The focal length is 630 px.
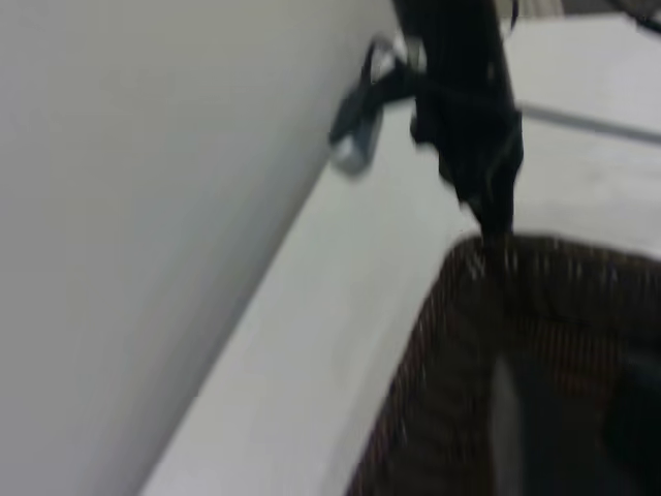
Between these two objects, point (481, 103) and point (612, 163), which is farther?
point (612, 163)

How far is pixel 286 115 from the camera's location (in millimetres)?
852

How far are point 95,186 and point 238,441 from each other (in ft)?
1.025

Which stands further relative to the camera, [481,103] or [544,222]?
[544,222]

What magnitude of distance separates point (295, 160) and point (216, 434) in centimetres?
38.6

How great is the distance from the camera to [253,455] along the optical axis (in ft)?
2.249

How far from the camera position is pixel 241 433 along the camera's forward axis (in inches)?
27.84

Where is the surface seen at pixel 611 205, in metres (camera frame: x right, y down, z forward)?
(0.293, -0.055, 0.682)

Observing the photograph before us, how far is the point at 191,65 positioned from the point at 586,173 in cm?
45.2

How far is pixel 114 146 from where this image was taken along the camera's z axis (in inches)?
24.64

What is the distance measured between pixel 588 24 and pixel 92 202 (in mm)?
643

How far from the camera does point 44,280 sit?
591 millimetres

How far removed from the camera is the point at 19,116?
1.760 ft

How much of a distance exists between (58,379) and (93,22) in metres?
0.341

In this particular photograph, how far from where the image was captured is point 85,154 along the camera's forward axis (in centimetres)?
59.9

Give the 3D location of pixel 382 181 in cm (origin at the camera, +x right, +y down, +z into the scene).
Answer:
(5.8, -9.9, 82.3)

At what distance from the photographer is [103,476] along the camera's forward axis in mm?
705

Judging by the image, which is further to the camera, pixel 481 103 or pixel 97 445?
pixel 97 445

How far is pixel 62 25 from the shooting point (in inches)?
21.78

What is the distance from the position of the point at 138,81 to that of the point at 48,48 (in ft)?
0.338

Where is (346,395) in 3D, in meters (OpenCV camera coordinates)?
(0.009, 0.149, 0.678)
